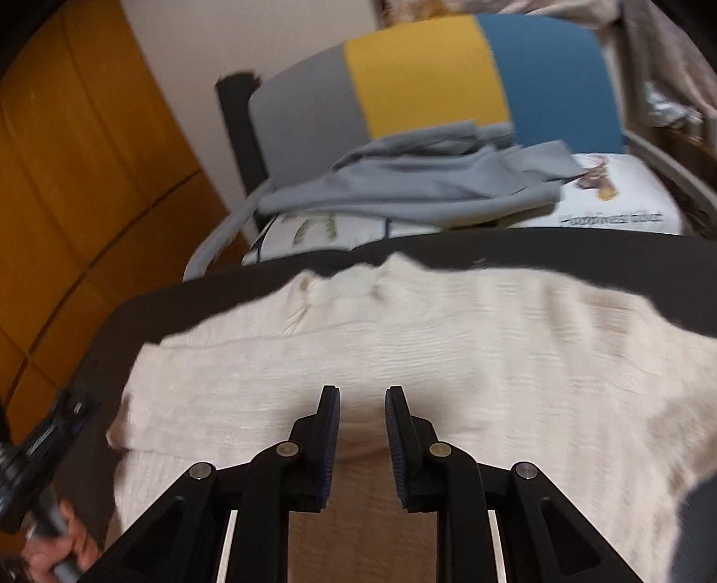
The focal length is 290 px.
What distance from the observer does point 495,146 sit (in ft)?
1.851

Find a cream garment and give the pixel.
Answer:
(406, 337)

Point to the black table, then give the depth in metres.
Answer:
(592, 253), 0.201 metres

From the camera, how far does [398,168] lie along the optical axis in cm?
58.7

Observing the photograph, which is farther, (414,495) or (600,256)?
(600,256)

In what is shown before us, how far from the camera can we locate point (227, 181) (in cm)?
126.3

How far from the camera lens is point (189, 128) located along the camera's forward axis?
105.4 cm

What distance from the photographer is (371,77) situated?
616mm

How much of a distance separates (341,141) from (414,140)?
24.8 cm

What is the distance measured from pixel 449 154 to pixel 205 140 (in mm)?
1150

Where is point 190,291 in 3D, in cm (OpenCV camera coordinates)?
(-27.1, -0.5, 40.7)

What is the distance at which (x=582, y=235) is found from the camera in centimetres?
22.1

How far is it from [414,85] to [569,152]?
0.417 metres

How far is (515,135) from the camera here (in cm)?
58.1

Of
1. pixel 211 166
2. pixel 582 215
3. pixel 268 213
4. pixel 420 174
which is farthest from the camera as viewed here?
pixel 211 166

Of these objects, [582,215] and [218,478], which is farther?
[582,215]

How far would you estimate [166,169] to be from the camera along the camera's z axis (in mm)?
1018

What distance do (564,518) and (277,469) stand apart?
0.075m

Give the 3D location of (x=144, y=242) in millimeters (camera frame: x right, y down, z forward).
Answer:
(-875, -223, 925)
